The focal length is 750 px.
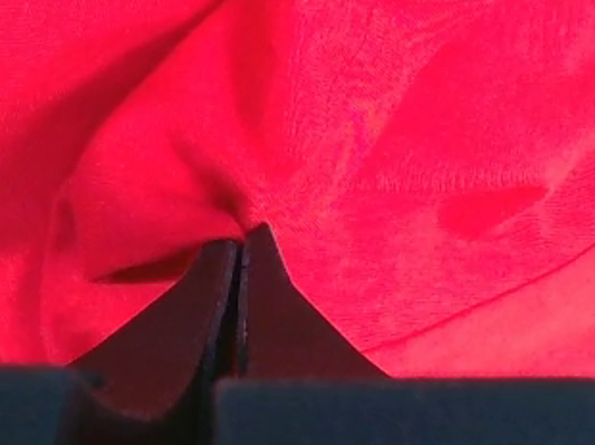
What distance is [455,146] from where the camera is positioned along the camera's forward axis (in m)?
0.175

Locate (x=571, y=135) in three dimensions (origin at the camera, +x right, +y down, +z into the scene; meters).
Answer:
(0.066, -0.021, 0.183)

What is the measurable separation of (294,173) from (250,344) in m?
0.063

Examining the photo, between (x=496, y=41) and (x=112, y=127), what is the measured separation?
8.9cm

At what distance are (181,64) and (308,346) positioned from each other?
0.241 feet

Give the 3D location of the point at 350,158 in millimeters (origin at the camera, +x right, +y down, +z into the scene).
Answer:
(11, -14, 156)

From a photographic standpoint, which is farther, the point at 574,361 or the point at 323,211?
the point at 574,361

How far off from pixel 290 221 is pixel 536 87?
7.0 cm

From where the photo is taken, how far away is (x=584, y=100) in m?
0.183

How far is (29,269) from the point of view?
16.1cm

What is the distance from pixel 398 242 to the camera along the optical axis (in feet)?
0.611

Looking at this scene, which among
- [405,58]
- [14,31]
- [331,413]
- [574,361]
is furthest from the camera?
[574,361]

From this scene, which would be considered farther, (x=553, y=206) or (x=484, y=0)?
(x=553, y=206)

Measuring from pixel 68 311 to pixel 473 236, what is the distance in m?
0.101

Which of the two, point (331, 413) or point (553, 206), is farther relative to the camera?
point (553, 206)

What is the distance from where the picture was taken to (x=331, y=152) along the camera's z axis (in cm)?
14.8

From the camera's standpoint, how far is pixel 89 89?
14.5cm

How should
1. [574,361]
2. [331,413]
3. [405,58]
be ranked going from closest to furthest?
[331,413] < [405,58] < [574,361]

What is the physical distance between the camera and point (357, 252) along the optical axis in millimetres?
182

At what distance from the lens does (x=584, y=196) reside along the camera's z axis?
20.1 cm

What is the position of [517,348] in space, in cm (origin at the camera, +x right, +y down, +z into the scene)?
(6.6, 3.7, 23.5)

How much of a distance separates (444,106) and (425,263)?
0.043m

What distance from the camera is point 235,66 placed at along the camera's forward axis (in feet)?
0.458
